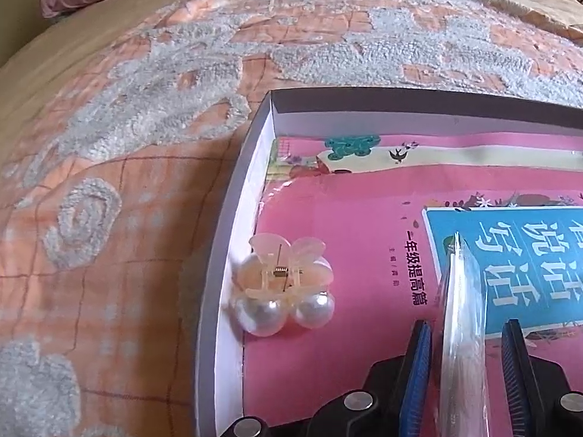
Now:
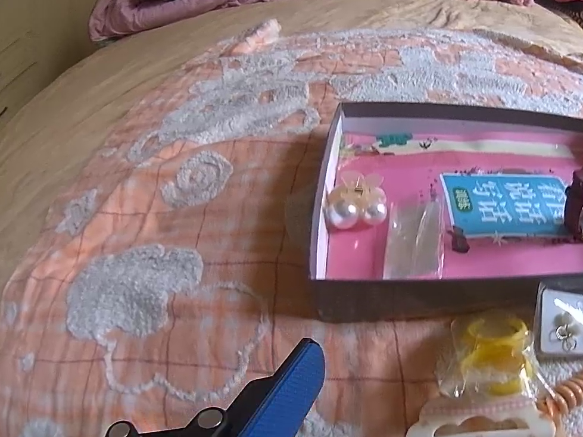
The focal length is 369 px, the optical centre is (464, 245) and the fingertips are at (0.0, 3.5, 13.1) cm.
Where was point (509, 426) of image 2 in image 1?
out of view
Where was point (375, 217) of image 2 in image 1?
[314, 316]
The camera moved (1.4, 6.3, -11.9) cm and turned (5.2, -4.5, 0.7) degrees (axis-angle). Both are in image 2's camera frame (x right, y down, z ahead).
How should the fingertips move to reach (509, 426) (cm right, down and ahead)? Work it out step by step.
Match in image 1: out of view, so can't triangulate
Estimated depth ≈ 17.0 cm
Right of the camera ≈ 2.3 cm
Down from the camera ≈ 9.2 cm
Offset = (right, down, depth) - fingertips = (2.3, 9.2, 17.0) - (0.0, 3.5, 13.1) = (2.3, 5.7, 3.9) cm
Between the fingers? no
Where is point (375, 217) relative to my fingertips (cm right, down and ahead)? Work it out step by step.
Match in image 1: (314, 316)
Lens distortion: large, but it has little effect on this depth
Corrected for the turn = (314, 316) rotated by (-5.2, 4.5, -0.7) degrees = (345, 351)
Parallax in y = 351 - 217 = 134 px
Pixels from centre = 351 - 245 = 106 px
Depth = (focal length * move down - pixels from centre * move ahead) / parallax = (369 * 6.3 - 106 * (-11.9)) / 134 = (2324.7 - (-1261.4)) / 134 = 3586.1 / 134 = 26.8 cm
Right of the camera ≈ -6.6 cm
Down from the camera ≈ -2.1 cm
Offset = (right, down, depth) - fingertips = (-6.6, -2.1, 26.8) - (0.0, 3.5, 13.1) = (-6.6, -5.6, 13.7) cm
Between the fingers? no
